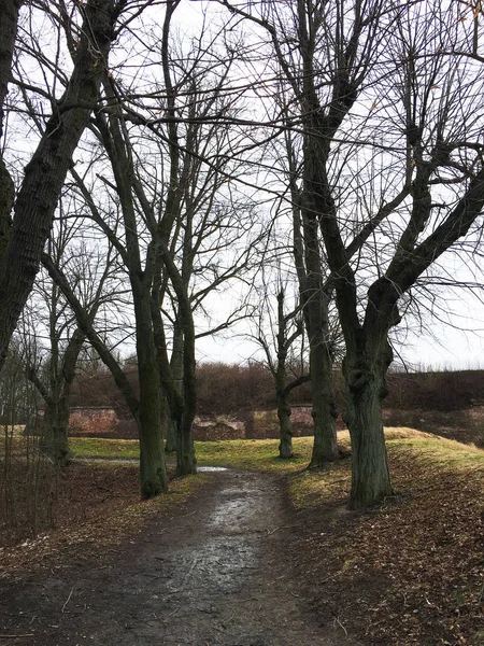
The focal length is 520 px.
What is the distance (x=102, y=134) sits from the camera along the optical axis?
30.9ft

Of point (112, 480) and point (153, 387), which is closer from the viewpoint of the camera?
point (153, 387)

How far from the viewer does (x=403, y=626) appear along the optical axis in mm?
3793

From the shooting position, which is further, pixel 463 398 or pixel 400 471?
pixel 463 398

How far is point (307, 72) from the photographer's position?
495 cm

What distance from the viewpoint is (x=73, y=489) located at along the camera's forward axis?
615 inches

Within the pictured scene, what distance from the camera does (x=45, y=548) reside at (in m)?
6.48

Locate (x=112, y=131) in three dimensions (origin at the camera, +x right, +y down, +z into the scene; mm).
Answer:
(-2423, -3569, 9812)

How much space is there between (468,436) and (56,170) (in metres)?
25.7

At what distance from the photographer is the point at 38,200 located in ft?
13.8

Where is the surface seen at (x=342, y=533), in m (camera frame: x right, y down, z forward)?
(1.21, 2.54, 6.33)

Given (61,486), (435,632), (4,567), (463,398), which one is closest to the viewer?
(435,632)

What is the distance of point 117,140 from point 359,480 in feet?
24.0

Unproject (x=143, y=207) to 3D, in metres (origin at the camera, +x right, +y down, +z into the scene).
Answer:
(-2.06, -2.42, 11.00)

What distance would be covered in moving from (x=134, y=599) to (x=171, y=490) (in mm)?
6319

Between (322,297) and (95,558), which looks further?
(322,297)

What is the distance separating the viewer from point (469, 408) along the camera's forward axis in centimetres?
3038

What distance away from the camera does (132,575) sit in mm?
5656

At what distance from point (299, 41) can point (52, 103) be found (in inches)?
104

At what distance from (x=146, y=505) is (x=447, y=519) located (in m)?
5.55

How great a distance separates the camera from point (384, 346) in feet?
24.9

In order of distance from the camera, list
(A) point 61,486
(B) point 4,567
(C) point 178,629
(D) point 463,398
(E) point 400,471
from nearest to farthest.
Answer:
1. (C) point 178,629
2. (B) point 4,567
3. (E) point 400,471
4. (A) point 61,486
5. (D) point 463,398

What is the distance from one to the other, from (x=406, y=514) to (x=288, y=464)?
10.7 meters
